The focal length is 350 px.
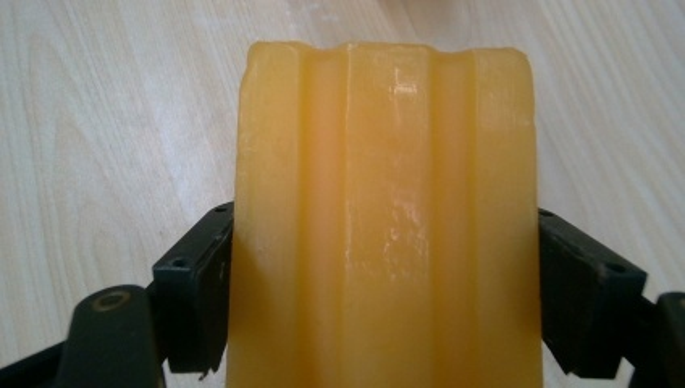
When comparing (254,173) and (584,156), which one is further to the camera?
(584,156)

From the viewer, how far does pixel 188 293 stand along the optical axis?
0.208 feet

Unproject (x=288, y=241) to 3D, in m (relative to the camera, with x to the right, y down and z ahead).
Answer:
(-0.012, 0.010, 0.077)

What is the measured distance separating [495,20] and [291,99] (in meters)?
0.134

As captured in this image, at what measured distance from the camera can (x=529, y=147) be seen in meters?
0.080

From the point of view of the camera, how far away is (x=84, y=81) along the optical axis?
15.5 centimetres

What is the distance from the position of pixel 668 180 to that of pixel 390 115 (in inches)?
6.14

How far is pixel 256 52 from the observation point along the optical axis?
0.270 feet

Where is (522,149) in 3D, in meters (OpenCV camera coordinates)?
(0.041, -0.010, 0.079)

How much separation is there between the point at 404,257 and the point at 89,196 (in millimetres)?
141

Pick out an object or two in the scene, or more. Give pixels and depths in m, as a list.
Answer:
- cup (388, 225): 0.075 m

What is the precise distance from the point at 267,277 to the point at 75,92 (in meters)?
0.143

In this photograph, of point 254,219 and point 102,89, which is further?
point 102,89

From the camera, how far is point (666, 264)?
0.150 metres

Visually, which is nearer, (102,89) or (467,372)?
(467,372)

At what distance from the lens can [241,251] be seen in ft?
0.254

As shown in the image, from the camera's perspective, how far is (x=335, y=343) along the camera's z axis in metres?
0.073

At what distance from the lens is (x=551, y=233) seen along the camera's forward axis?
0.247 ft
